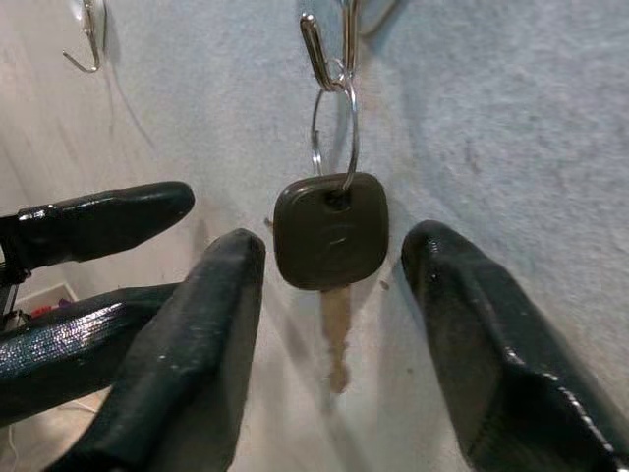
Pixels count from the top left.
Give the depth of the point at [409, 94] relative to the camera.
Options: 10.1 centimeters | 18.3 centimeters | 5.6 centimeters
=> 10.1 centimeters
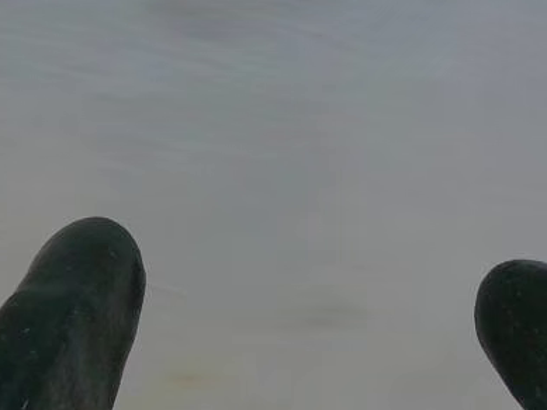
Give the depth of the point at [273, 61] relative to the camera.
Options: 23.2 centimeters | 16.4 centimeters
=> 23.2 centimeters
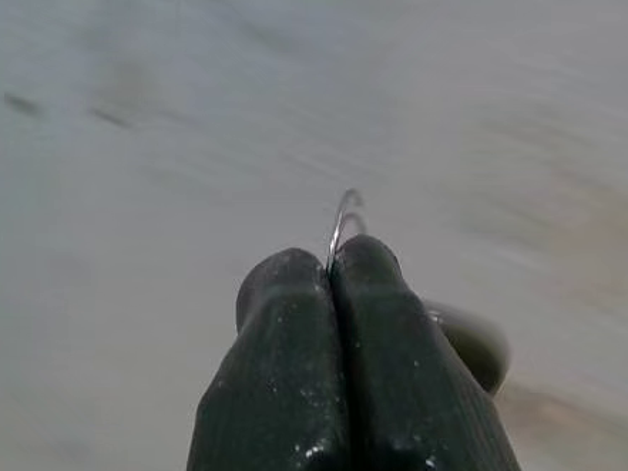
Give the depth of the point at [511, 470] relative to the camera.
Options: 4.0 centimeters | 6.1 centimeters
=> 6.1 centimeters
